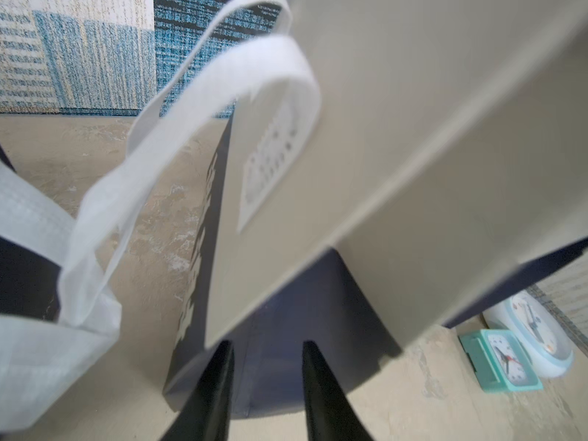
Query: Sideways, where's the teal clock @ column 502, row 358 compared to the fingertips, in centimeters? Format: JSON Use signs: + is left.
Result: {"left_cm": -27.7}
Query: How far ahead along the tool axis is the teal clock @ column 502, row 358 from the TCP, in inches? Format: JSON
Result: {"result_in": 5.0}
